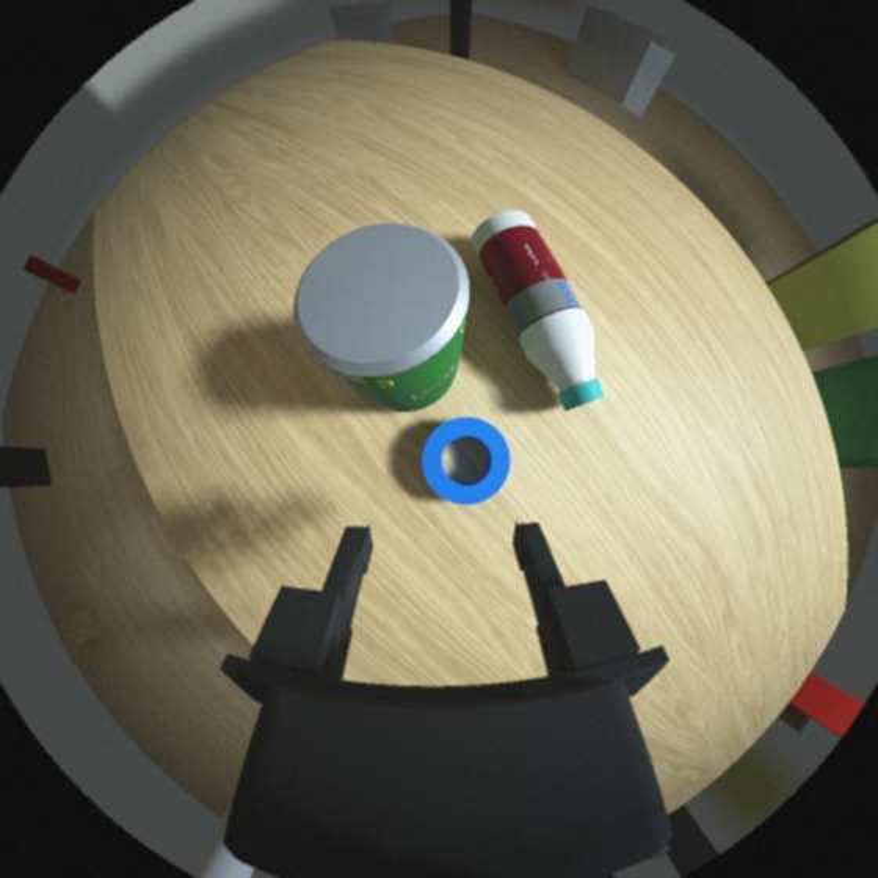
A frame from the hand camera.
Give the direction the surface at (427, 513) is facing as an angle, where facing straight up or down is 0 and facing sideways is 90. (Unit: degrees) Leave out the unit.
0

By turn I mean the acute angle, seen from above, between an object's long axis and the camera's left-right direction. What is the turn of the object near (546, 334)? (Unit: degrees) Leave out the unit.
70

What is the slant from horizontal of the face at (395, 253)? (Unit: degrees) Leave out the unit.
0

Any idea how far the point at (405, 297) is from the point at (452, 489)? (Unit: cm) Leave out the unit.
12.4

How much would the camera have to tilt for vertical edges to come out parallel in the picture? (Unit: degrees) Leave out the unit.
87

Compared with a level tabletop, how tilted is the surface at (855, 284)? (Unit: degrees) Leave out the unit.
90

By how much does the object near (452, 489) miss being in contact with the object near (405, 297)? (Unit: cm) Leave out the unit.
1.6

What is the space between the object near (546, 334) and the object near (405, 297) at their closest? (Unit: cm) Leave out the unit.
4.0

